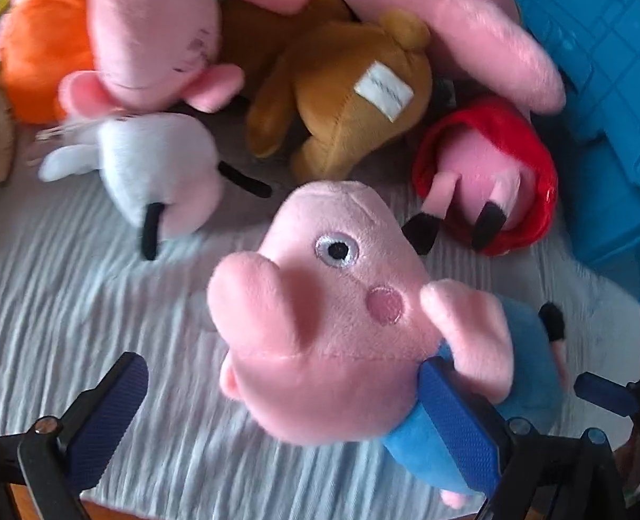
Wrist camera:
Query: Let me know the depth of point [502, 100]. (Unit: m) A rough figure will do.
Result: The depth is 0.17 m.
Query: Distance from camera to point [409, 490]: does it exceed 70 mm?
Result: Yes
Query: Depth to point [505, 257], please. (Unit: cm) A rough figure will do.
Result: 25 cm from the camera.
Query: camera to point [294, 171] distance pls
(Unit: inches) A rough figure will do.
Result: Depth: 8 in.
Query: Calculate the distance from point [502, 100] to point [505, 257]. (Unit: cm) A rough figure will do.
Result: About 13 cm apart.
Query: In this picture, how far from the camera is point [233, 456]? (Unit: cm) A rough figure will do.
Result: Approximately 14 cm.
